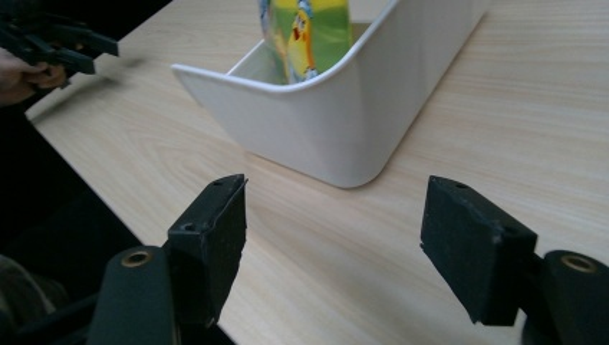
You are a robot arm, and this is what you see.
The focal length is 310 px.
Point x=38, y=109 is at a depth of 55cm.
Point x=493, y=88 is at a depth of 21cm.
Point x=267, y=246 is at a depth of 19cm.
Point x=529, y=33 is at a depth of 23cm.
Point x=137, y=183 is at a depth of 29cm.
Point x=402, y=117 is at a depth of 19cm.
